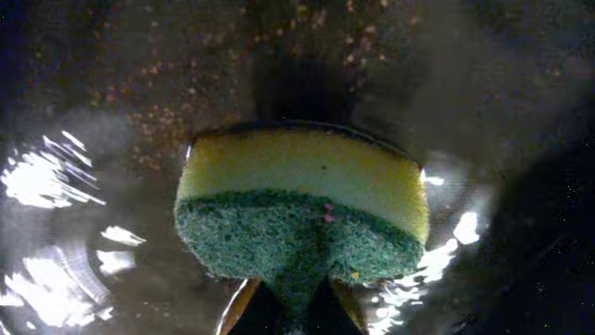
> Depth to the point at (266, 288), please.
2.8 inches
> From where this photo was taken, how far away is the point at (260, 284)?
3.0 inches
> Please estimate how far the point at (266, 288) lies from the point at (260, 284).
0.2 inches
